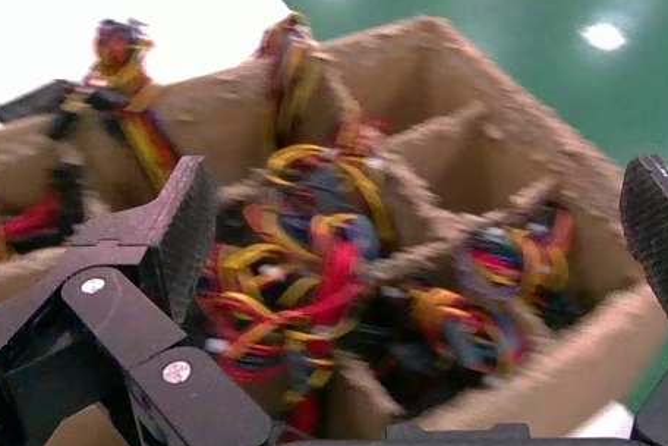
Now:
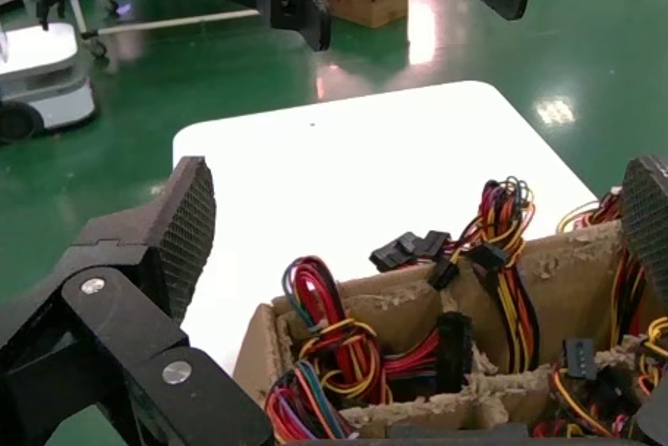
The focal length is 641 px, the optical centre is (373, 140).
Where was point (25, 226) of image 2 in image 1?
out of view
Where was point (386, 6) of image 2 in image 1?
out of view
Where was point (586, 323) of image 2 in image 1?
[248, 164]
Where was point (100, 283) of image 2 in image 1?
on the gripper
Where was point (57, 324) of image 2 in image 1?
on the gripper
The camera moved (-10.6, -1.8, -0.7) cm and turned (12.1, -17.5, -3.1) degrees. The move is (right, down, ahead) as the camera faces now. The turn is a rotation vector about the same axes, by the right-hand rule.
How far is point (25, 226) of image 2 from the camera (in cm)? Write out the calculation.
Same point in image 1: out of view, so can't triangulate
Depth by eye: about 166.2 cm
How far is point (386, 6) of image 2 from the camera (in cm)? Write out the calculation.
Same point in image 1: out of view, so can't triangulate
Depth by eye: about 274.2 cm
